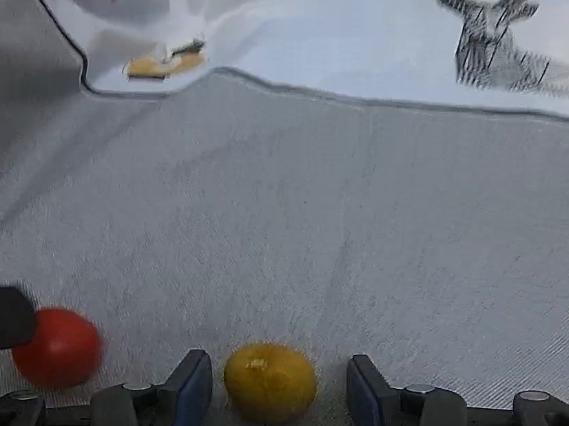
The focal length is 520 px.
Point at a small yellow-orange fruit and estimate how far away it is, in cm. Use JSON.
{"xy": [271, 382], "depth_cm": 15.0}
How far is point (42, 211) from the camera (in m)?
0.25
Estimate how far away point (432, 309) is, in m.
0.19
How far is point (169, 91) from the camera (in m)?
0.31
